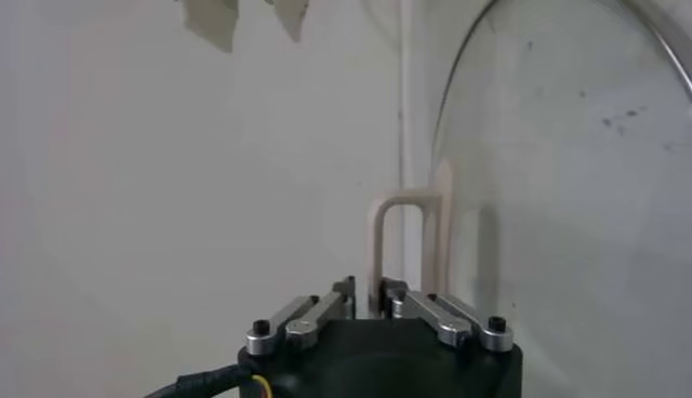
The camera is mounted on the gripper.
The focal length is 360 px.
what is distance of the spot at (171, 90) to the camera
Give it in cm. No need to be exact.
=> about 56 centimeters
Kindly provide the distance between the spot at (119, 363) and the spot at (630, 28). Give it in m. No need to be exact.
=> about 0.79 meters
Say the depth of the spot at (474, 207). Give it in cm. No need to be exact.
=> about 24 centimeters
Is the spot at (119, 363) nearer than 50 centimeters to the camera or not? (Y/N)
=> N
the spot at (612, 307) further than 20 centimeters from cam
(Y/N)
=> N
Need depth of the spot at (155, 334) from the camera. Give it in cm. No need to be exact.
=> about 61 centimeters
